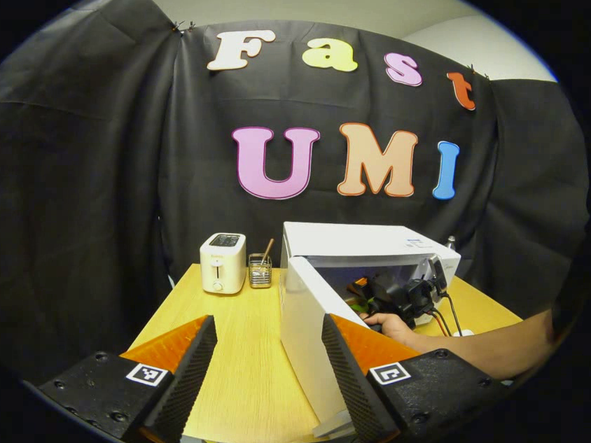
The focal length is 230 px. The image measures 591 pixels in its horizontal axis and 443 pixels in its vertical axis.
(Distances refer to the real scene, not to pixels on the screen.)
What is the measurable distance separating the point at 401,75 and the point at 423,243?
80.6cm

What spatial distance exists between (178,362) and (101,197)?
58.0 centimetres

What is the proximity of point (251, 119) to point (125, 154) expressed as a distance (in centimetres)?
44.9

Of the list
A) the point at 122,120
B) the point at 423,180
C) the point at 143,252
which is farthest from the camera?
the point at 423,180

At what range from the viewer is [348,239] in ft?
1.597

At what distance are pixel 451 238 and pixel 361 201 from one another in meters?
0.436

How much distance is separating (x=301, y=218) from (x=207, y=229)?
0.354 metres

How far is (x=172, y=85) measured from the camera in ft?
2.004

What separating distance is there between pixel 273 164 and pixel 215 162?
0.211 meters

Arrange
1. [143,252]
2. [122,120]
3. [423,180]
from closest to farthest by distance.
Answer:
[122,120] → [143,252] → [423,180]

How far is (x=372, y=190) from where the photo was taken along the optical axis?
2.638 feet

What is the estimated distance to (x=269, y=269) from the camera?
687 mm

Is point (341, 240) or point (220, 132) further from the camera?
point (220, 132)

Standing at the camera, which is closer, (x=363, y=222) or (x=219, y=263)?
(x=219, y=263)

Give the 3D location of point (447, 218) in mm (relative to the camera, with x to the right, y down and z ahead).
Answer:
(709, -14, 862)

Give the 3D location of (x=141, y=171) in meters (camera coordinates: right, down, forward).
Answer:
(-0.501, -0.188, 0.590)

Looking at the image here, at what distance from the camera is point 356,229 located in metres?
0.576

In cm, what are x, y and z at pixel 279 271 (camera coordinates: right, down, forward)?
(-5.7, 20.8, 79.1)

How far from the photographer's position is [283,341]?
41.1 centimetres

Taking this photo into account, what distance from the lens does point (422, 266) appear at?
0.425 metres

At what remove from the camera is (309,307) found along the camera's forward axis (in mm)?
266

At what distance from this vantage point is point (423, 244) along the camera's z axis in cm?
46.6

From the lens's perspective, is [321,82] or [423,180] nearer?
[321,82]
